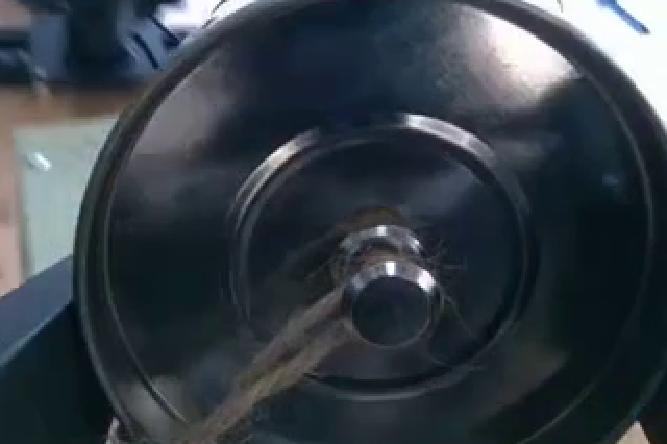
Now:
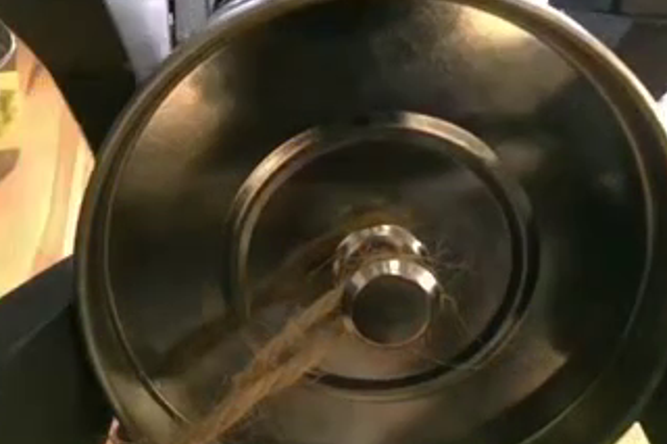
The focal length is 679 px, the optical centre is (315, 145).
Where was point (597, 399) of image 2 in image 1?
on the gripper
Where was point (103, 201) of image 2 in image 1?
on the gripper
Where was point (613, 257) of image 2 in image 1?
on the gripper
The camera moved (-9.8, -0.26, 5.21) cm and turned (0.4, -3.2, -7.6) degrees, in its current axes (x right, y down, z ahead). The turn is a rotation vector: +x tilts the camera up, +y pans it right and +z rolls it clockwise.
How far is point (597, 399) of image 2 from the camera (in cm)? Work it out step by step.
Same point in image 1: it moves with the camera, so can't triangulate
Depth ~ 8.9 cm
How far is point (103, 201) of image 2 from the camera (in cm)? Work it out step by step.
Same point in image 1: it moves with the camera, so can't triangulate
Depth ~ 8.1 cm
